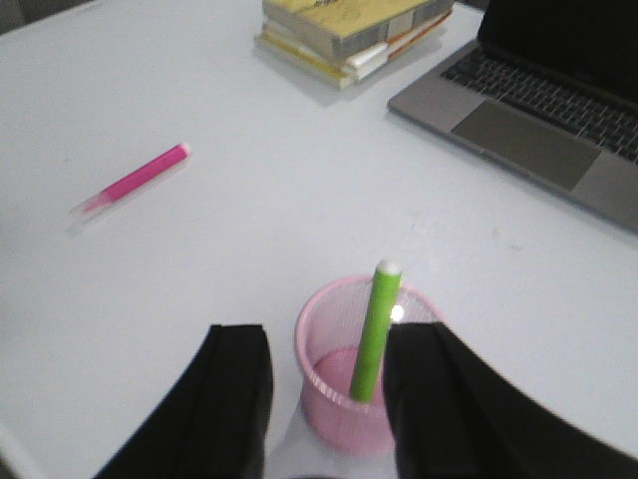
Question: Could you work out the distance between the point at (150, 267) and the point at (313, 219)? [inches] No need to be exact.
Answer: 6 inches

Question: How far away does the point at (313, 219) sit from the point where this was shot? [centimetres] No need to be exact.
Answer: 47 centimetres

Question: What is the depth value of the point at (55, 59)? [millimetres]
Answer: 622 millimetres

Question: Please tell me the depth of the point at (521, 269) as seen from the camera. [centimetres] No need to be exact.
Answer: 44 centimetres

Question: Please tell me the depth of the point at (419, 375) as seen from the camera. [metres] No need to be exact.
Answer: 0.09 metres

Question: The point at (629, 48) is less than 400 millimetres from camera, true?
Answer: no

